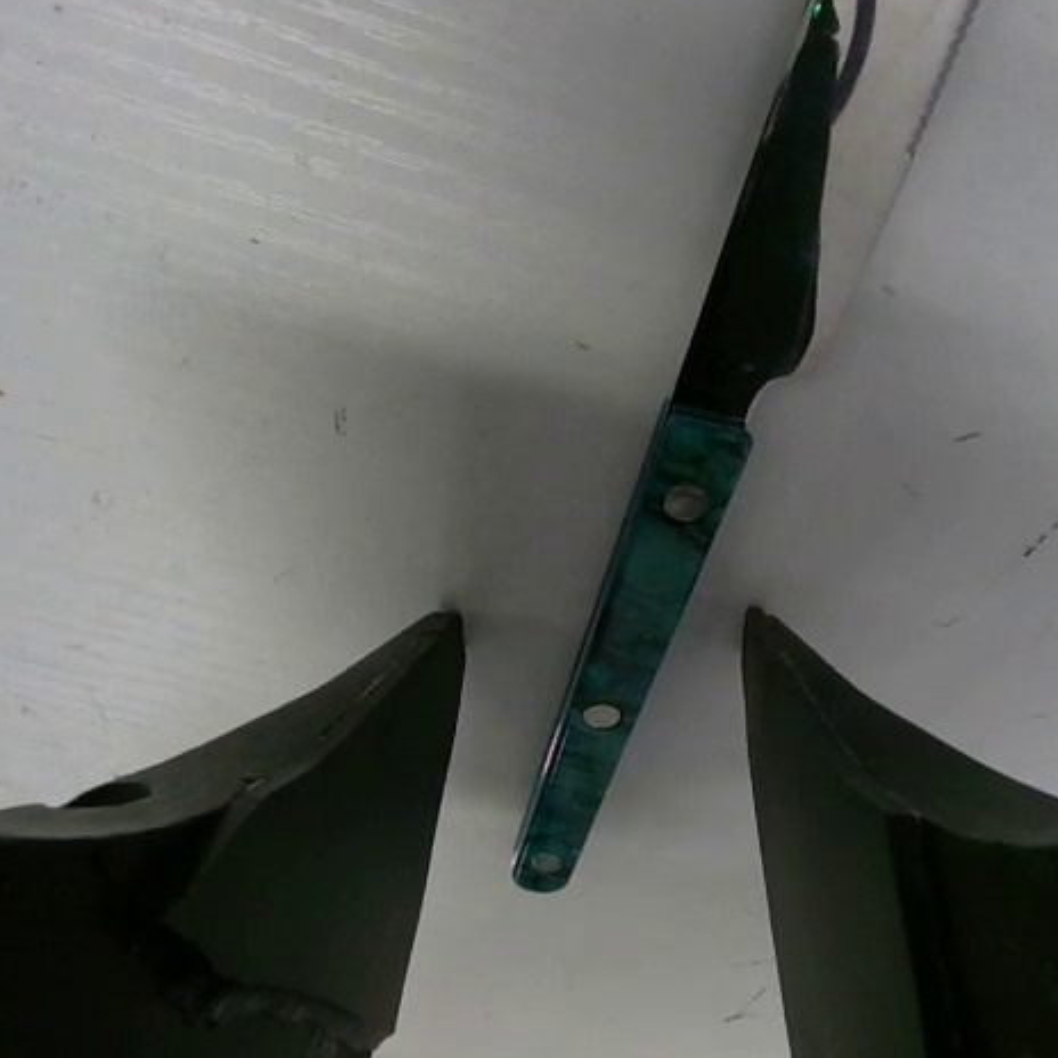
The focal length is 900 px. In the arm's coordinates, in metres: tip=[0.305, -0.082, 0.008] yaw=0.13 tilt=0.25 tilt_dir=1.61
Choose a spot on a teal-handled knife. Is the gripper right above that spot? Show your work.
Teal-handled knife: pixel (639, 655)
Where the gripper would land: (601, 630)
Gap right in the image: about 0.006 m
Gap up in the image: about -0.001 m
Image right, in the arm's axes = (cos(yaw), sin(yaw)) = (cos(0.13), sin(0.13)) = (0.992, 0.130)
Image up, in the arm's axes = (-sin(yaw), cos(yaw)) = (-0.130, 0.992)
Move = gap right * image right + gap up * image up = 0.006 * (0.992, 0.130) + (-0.001) * (-0.130, 0.992) = (0.006, 0.000) m
Target = tip + move = (0.305, -0.082) + (0.006, 0.000) = (0.311, -0.082) m
Distance to move = sqrt(0.006^2 + 0.000^2) = 0.006 m
Lined up (within 0.02 m)? 0.006 < 0.02, so yes
